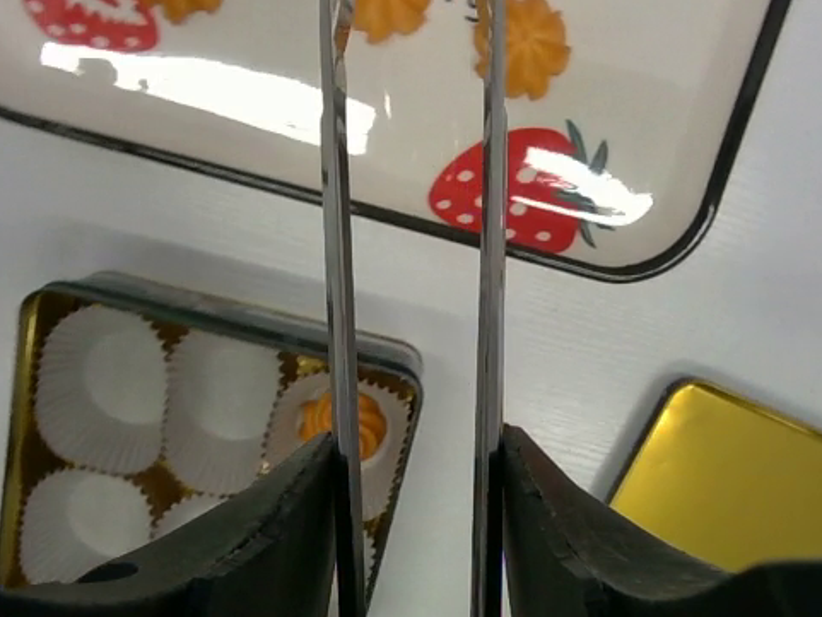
> Measured from the white paper cup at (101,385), is the gold tin at (732,481) up or down in the camera frame?
1) down
2) up
1
> right or left: where does the white paper cup have to go to get to the gold tin at (732,481)?
1) left
2) right
2
